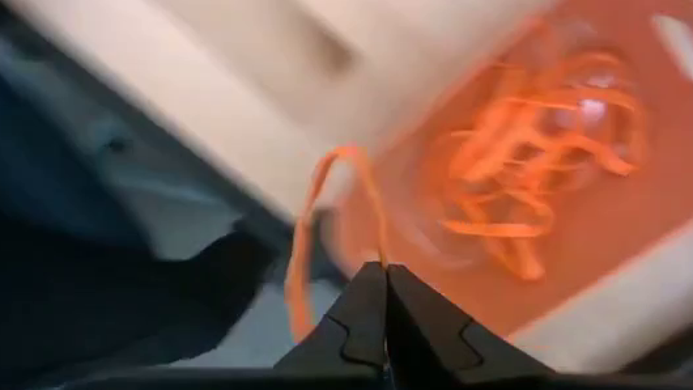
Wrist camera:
Query: Judging from the image, how far is the orange basket at pixel (660,139) from point (216,9) (cm)? Answer in JSON.
Result: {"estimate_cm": 21.7}
Query: The orange basket at pixel (660,139) is how far from the camera (cm)? Answer in JSON.
Result: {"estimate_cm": 19.3}
Query: distance camera point (228,193)
Answer in cm. Answer in JSON.
Result: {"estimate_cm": 23.8}
Query: What is the distance between point (59,359) and point (620,30), measured point to point (cm)? Answer in JSON.
Result: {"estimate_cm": 36.6}
Query: What is the depth value of point (458,64) (cm)? Answer in JSON.
Result: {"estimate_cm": 20.3}
Query: is the camera less than 50 centimeters away from point (623,79)
Answer in JSON.
Result: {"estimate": true}
